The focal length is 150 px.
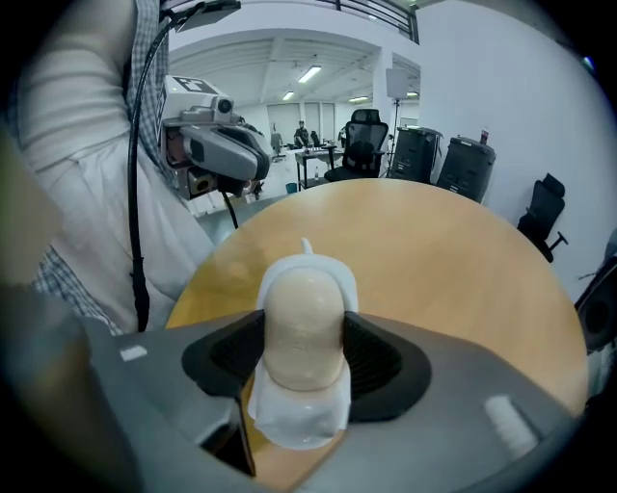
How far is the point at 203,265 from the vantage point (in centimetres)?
20.5

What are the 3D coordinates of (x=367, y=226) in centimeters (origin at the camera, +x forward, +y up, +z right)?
(26.7, 3.2, 11.4)

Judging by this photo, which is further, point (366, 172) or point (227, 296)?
point (366, 172)

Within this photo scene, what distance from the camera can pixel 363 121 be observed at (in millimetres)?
1155

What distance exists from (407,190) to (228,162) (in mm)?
491

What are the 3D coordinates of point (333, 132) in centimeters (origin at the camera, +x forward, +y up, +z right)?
(320.6, 289.8, 63.7)

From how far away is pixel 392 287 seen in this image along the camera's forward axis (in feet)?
0.564

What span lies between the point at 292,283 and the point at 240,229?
21.9 cm

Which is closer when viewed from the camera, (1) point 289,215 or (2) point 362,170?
(1) point 289,215

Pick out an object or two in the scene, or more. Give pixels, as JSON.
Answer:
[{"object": "chair", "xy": [542, 217]}, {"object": "white soap dish", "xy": [296, 420]}]

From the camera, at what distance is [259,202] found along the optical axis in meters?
2.135

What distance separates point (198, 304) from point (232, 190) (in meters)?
0.155

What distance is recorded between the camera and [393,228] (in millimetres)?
259

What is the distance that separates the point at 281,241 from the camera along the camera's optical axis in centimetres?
24.3

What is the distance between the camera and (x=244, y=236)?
254mm

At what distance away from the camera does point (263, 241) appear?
0.243 meters

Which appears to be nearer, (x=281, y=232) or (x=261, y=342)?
(x=261, y=342)

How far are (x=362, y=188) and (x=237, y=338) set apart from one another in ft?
1.445
